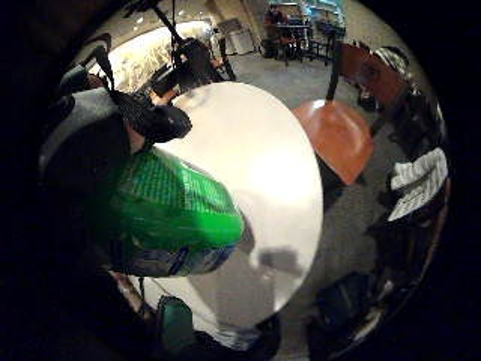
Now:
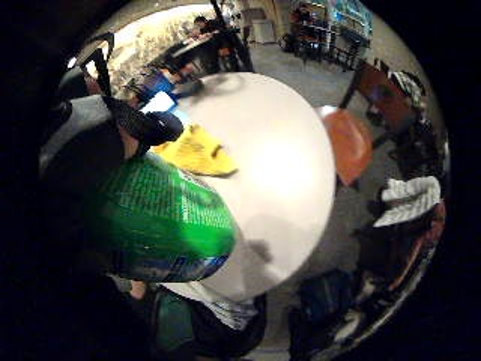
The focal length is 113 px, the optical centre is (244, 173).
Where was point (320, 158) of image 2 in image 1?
[297, 162]
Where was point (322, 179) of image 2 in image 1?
[302, 192]
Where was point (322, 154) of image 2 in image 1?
[299, 155]
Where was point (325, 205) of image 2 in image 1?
[310, 229]
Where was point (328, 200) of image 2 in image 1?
[314, 221]
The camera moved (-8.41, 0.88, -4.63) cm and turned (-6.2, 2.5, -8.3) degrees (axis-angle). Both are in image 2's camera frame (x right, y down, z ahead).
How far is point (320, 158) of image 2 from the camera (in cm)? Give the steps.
Same point in image 1: (297, 162)
Lens distortion: too large to triangulate
Depth by eye ≈ 20.8 cm
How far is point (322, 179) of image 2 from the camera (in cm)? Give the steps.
Same point in image 1: (302, 192)
Lens distortion: too large to triangulate
Depth by eye ≈ 19.5 cm
